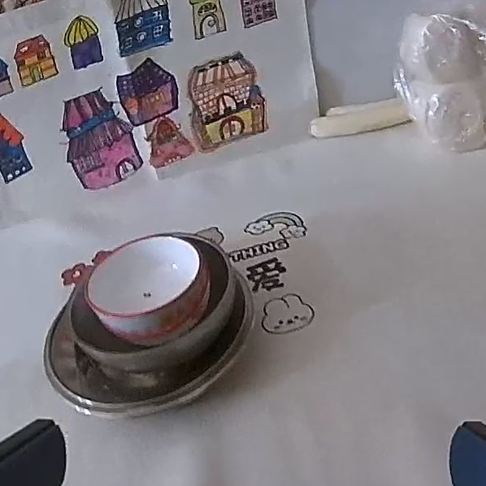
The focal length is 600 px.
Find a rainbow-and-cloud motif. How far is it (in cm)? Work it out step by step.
Location: (275, 225)
Opposite edges: (250, 222), (305, 225)
Apparent span = √((305 − 250)² + (225 − 222)²) = 55 px
Real span ≈ 5.5 cm
Depth = focal length × real span / apparent span = 600 × 5.5 / 55 = 60.0 cm
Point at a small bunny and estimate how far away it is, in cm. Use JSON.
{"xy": [288, 316], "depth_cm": 47.9}
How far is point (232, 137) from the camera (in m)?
0.68
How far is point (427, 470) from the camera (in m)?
0.35
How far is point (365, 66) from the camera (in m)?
0.65
